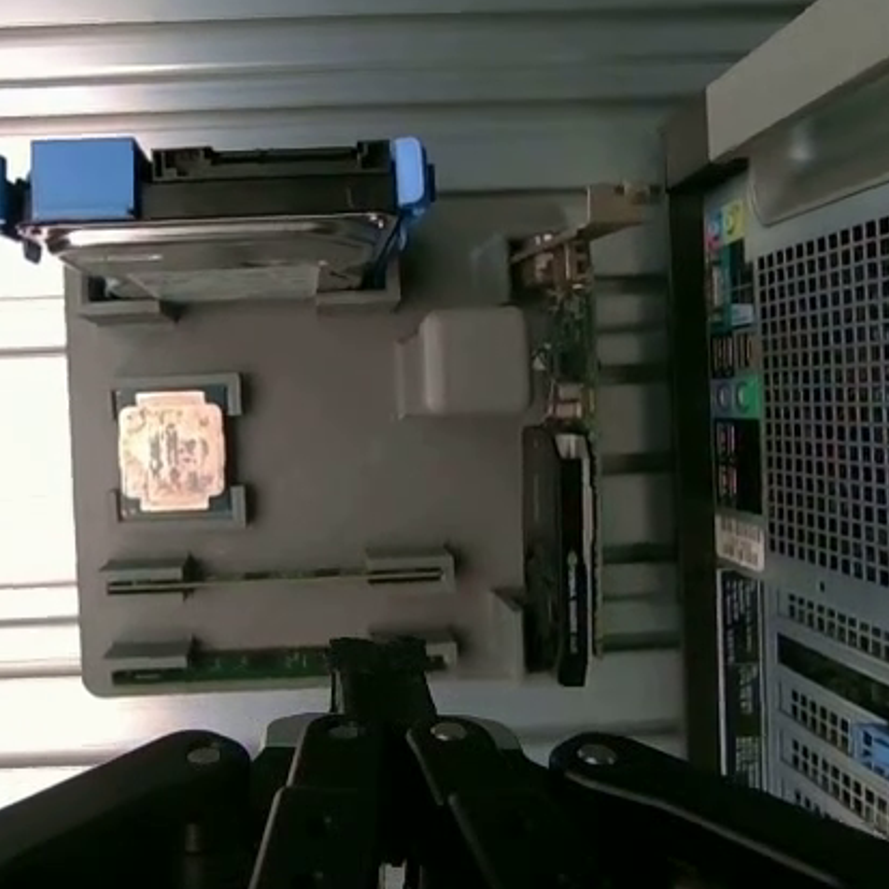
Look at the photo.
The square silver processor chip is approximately 0.044 m in width.
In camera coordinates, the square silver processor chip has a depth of 0.351 m.
